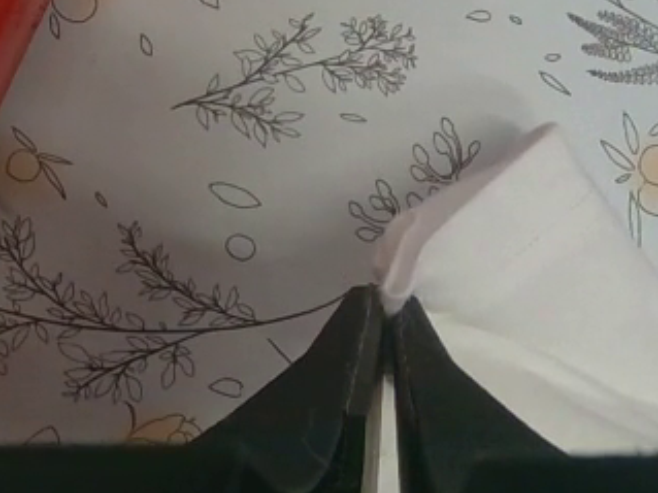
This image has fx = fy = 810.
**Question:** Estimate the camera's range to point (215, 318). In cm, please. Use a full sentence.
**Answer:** The distance between the lens and point (215, 318) is 17.8 centimetres.

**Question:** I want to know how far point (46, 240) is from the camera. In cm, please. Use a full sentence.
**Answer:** From the viewpoint of this photo, point (46, 240) is 17.3 centimetres away.

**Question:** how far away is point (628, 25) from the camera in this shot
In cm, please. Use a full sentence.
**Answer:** Point (628, 25) is at a depth of 19.0 centimetres.

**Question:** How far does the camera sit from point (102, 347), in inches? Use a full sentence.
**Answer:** The depth of point (102, 347) is 6.9 inches.

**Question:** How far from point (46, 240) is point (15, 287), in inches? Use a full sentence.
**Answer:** The 3D distance between point (15, 287) and point (46, 240) comes to 0.5 inches.

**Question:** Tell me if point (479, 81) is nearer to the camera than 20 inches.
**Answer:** yes

